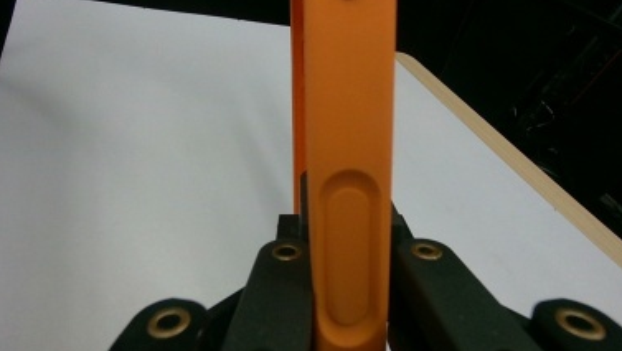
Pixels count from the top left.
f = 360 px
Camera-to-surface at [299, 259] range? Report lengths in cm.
7.7 cm.
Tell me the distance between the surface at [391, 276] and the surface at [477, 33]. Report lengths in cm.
156.7 cm.
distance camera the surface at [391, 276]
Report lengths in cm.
7.8 cm.
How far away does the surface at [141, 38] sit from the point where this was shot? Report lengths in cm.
39.3 cm.
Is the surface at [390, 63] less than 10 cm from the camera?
Yes.
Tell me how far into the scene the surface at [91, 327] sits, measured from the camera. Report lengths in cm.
17.6 cm.
